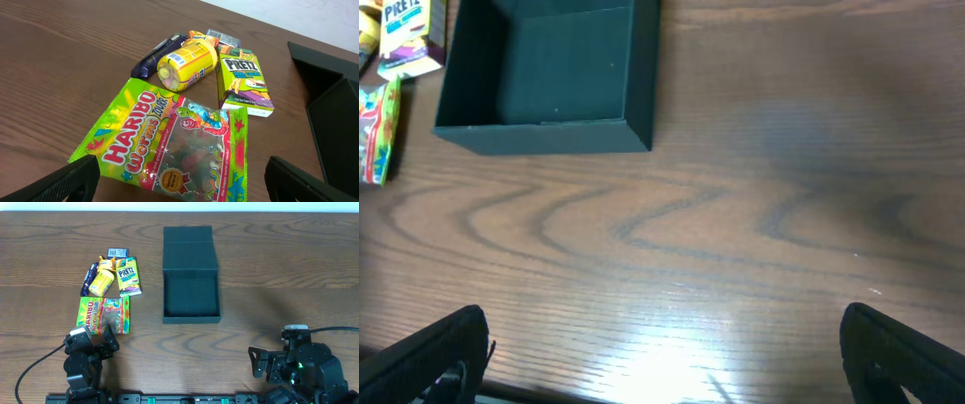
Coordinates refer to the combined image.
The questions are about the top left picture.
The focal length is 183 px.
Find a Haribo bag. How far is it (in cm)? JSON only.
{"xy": [168, 146], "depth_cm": 20.6}
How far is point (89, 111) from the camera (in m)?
0.24
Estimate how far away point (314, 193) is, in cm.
6.2
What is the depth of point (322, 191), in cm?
6.1
